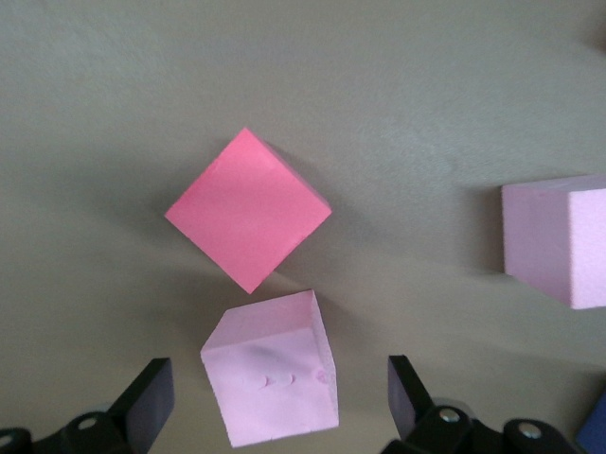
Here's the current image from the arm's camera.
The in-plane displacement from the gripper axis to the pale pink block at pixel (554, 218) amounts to 14 cm right and 6 cm up.
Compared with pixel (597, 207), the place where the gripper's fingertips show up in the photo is lower.
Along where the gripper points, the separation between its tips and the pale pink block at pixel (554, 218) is 3 cm.
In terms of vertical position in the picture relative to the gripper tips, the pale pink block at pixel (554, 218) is further up.
